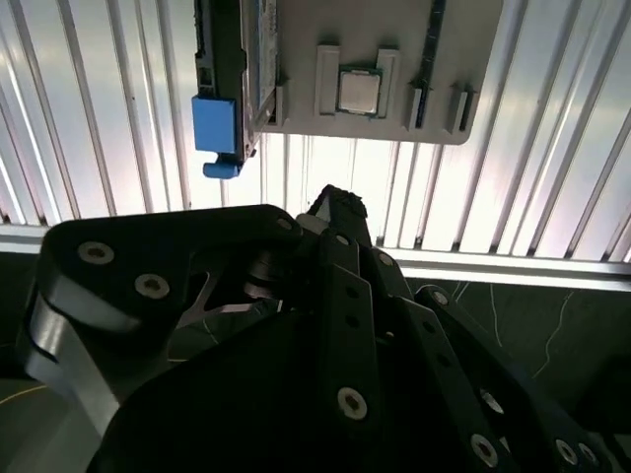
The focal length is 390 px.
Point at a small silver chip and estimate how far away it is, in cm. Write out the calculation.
Pixel: (358, 84)
Opposite edges: (357, 113), (360, 70)
Size in the image = √((360 - 357)² + (113 - 70)²) = 43 px
Actual size ≈ 3.4 cm
Depth = focal length × actual size / size in the image = 390 × 3.4 / 43 = 30.8 cm
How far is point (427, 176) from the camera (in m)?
0.373
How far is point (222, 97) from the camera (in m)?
0.189
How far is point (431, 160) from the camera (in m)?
0.364
